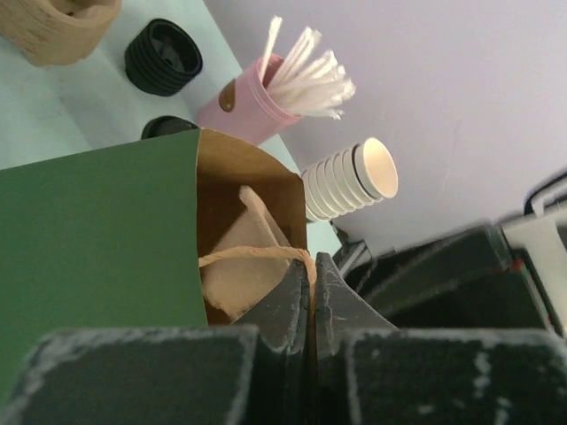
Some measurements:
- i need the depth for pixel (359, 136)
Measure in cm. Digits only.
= 75.6
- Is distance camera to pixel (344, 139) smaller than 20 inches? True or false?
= False.
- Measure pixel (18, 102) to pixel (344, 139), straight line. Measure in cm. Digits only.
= 53.3
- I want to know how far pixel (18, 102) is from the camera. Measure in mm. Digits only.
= 457
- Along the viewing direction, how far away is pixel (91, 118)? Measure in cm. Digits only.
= 51.0
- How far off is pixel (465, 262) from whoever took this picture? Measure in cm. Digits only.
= 17.3
